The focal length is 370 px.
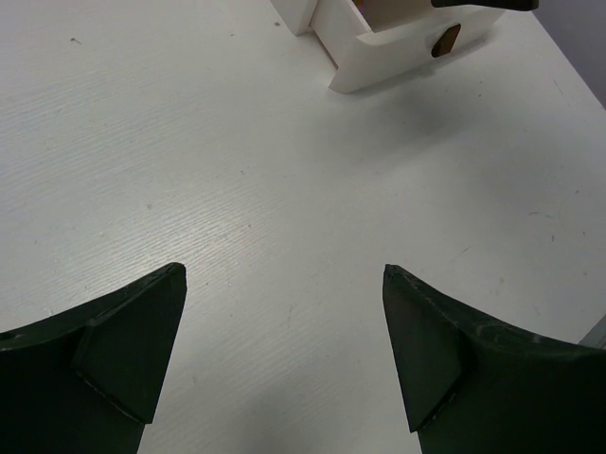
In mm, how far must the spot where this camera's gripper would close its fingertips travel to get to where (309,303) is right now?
198

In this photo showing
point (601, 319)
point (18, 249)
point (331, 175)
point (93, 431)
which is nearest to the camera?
point (93, 431)

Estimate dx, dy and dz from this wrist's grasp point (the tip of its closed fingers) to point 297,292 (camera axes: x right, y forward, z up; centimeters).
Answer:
(0.7, 19.1, -4.0)

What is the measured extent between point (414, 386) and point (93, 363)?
86 millimetres

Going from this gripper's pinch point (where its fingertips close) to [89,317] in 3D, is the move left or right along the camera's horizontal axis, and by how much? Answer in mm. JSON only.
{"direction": "left", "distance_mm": 44}

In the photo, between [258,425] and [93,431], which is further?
[258,425]

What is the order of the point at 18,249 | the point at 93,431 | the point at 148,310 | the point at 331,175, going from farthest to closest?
the point at 331,175 > the point at 18,249 > the point at 148,310 > the point at 93,431

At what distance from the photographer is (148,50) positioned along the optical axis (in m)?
0.364

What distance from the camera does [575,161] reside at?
48.3cm

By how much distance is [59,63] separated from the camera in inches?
13.28

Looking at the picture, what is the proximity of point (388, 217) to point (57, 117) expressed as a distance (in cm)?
32.5

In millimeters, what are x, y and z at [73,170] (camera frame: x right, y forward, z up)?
(-191, 317, 52)

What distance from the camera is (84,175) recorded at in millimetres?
318

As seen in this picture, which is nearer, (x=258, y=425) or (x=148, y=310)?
(x=148, y=310)

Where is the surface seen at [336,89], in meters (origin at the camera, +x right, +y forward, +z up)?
(0.045, 0.408, 0.155)

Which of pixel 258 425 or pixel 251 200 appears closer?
pixel 258 425

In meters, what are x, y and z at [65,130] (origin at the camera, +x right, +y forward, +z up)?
(-0.202, 0.324, 0.089)

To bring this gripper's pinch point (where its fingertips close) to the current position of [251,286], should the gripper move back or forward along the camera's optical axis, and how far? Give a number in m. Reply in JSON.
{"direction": "forward", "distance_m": 0.182}

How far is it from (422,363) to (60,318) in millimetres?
94

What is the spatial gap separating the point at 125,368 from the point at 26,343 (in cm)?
3.4

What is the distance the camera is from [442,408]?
0.287ft

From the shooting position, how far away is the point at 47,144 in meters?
0.317

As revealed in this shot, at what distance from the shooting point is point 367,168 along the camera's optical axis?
1.298 ft

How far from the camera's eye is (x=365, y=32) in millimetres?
349

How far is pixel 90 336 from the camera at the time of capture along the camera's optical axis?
8.1 centimetres

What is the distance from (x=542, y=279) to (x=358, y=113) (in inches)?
11.06

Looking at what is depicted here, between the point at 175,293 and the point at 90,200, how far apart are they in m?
0.224
